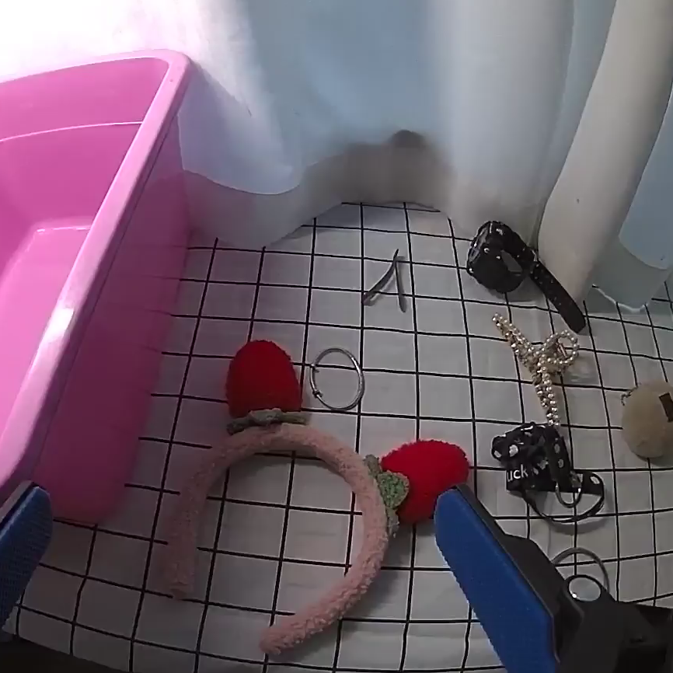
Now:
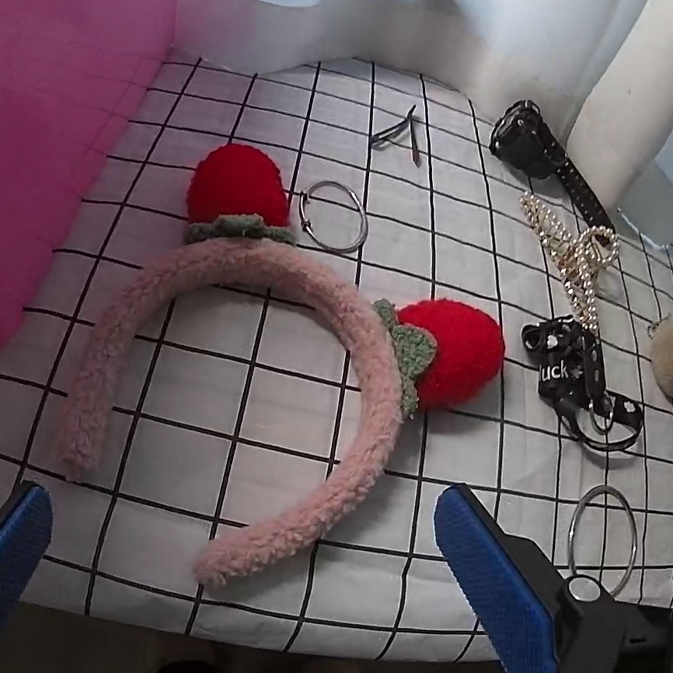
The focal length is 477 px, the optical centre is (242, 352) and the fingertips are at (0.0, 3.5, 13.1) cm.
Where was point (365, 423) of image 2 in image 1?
[364, 541]
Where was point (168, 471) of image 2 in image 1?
[239, 584]
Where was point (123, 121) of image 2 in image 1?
[167, 317]
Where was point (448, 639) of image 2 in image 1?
out of view
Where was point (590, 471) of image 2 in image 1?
[558, 540]
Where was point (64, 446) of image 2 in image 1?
[170, 576]
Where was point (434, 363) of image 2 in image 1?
[408, 496]
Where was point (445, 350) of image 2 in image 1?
[417, 485]
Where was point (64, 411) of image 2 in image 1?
[166, 555]
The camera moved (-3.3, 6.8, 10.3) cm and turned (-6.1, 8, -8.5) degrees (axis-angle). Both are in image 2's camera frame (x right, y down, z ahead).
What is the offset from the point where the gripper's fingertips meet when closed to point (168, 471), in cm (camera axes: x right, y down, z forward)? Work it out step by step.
Match in image 1: (239, 584)
Lens distortion: too large to triangulate
Depth ≈ 20.3 cm
Right of the camera ≈ -3.3 cm
Down from the camera ≈ 5.2 cm
From the fingertips = (right, down, depth) - fingertips = (-3.3, 5.2, 20.3) - (0.0, 3.5, 13.1) = (-3.3, 1.7, 7.2) cm
Between the fingers? no
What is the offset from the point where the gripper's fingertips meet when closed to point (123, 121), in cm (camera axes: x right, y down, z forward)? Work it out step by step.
Match in image 1: (167, 317)
Lens distortion: too large to triangulate
Depth ≈ 27.4 cm
Right of the camera ≈ -7.7 cm
Down from the camera ≈ -14.8 cm
From the fingertips = (right, down, depth) - fingertips = (-7.7, -14.8, 27.4) - (0.0, 3.5, 13.1) = (-7.7, -18.3, 14.3) cm
Between the fingers? no
